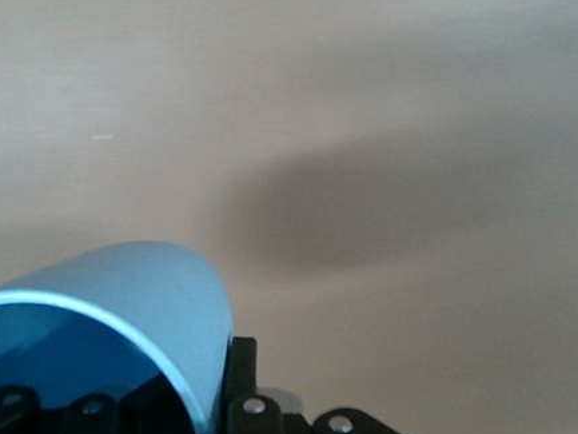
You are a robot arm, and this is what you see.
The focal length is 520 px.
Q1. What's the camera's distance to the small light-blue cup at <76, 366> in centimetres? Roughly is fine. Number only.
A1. 19

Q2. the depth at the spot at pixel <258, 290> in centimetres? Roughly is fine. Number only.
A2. 33

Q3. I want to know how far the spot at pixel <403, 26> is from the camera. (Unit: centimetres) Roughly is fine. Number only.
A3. 30

